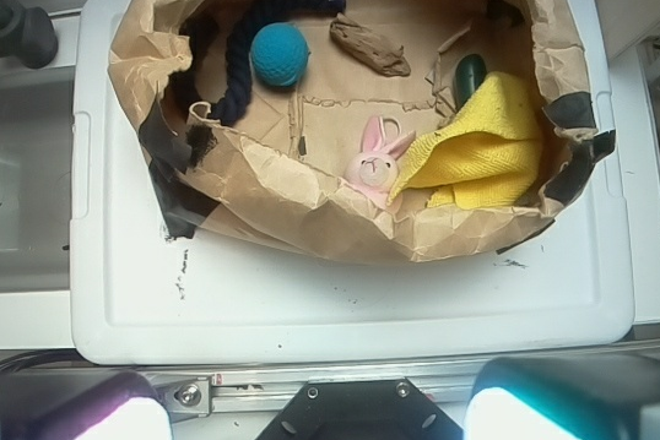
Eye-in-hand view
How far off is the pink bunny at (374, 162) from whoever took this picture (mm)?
264 mm
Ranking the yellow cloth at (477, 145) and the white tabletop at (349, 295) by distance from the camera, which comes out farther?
the white tabletop
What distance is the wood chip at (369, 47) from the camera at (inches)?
11.5 in
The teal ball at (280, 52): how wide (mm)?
41 mm
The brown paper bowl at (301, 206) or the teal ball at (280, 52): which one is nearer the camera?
the brown paper bowl
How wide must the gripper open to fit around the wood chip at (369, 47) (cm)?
2.4 cm
